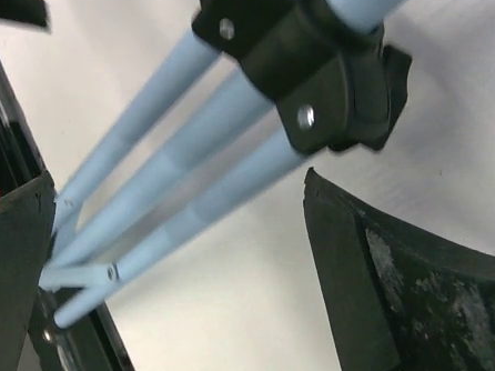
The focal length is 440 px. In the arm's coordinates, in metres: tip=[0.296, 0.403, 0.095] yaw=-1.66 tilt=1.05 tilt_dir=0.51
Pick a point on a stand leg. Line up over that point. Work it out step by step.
Stand leg: at (191, 58)
Going straight down, the gripper lands at: (300, 159)
Offset right in the picture ~ 0.010 m (measured parallel to the ground, though from here the point appears left of the landing spot)
Offset up in the picture ~ 0.042 m
Picture right, in the arm's axes = (cos(yaw), sin(yaw)) = (cos(-1.66), sin(-1.66)) = (-0.089, -0.996)
Picture up, in the arm's axes = (-sin(yaw), cos(yaw)) = (0.996, -0.089)
Move = offset right * picture right + offset up * picture up = 0.010 * (-0.089, -0.996) + 0.042 * (0.996, -0.089) = (0.041, -0.014) m
New position = tip + move = (0.296, 0.403) + (0.041, -0.014) = (0.337, 0.389) m
Distance to move = sqrt(0.041**2 + (-0.014)**2) = 0.043 m
Lined up before moving (within 0.02 m)? 0.043 >= 0.02, so no
